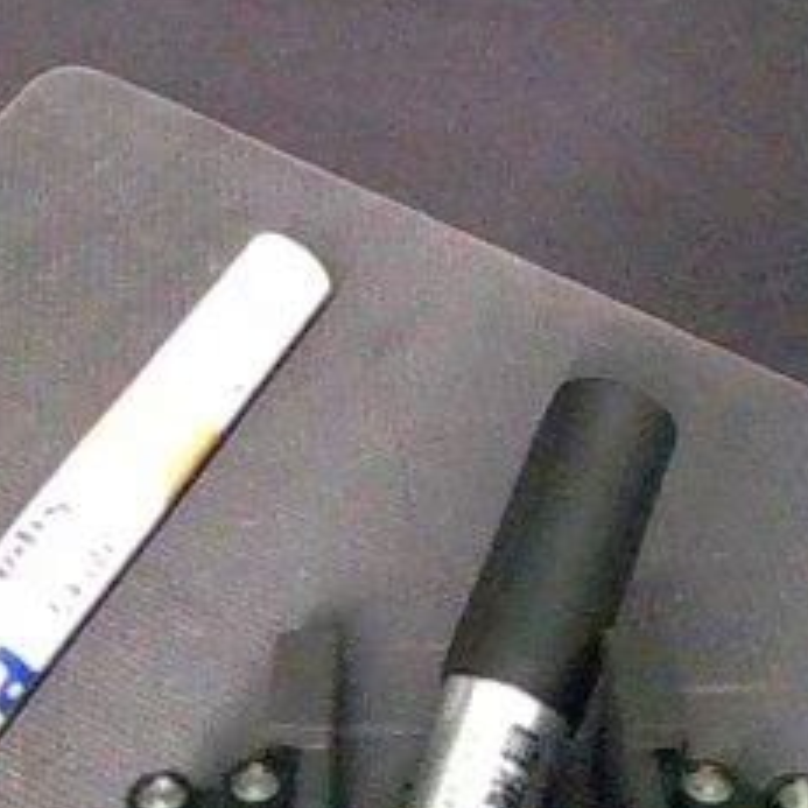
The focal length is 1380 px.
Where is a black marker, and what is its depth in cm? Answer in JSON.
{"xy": [543, 603], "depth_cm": 17.5}
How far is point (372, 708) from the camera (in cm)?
18.4
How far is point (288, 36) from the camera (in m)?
0.251
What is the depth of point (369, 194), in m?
0.231
